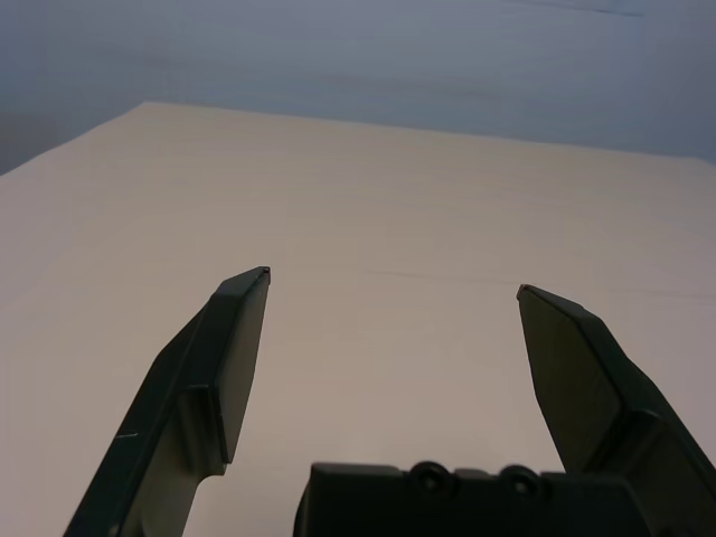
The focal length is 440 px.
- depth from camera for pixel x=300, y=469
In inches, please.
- 8.2 inches.
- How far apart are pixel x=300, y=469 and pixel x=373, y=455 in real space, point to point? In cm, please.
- 3.6 centimeters.
